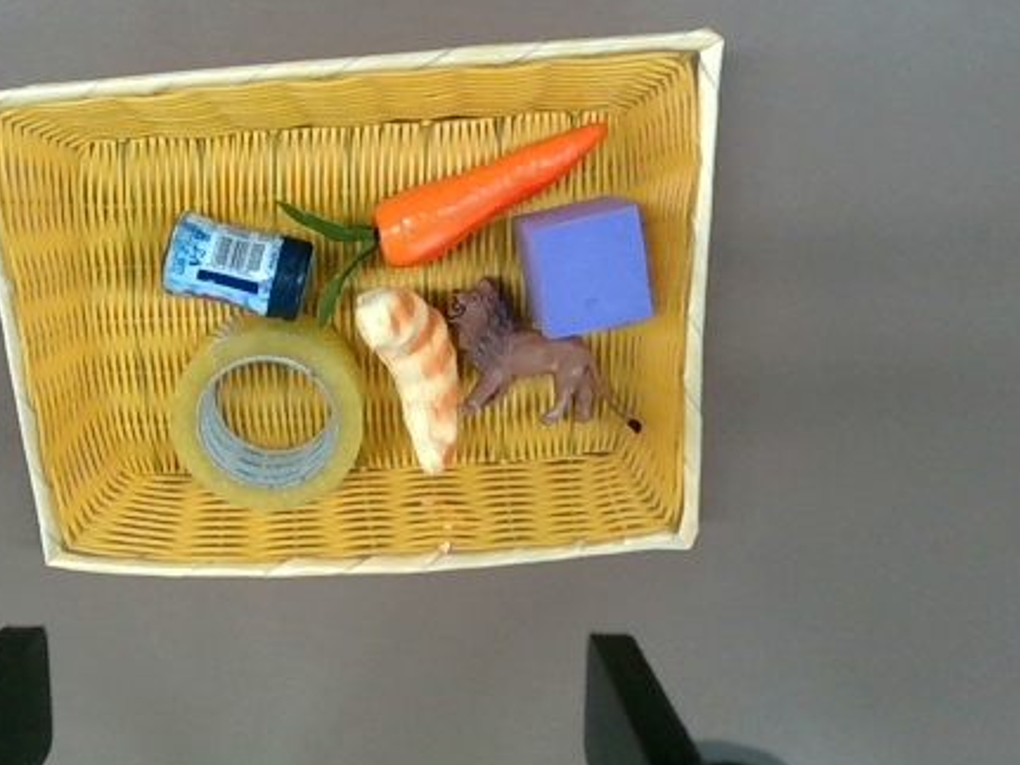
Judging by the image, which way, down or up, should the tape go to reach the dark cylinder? up
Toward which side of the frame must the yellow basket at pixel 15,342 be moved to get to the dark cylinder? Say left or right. right
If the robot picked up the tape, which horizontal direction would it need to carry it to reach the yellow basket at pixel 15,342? left
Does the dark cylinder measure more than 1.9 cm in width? Yes
